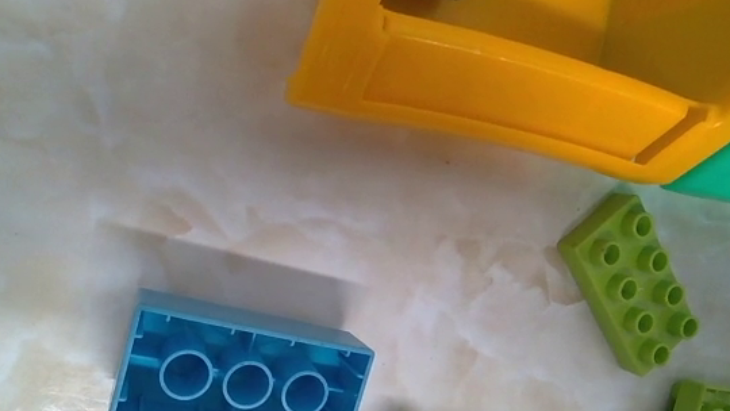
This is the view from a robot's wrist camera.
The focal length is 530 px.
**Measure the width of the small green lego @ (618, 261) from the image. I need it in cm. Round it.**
3 cm

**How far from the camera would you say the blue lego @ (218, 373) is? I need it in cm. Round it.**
14 cm

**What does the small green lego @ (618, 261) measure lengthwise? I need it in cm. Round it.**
6 cm

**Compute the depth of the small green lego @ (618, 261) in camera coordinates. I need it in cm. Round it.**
18 cm

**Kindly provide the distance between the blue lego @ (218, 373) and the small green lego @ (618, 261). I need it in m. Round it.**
0.14 m

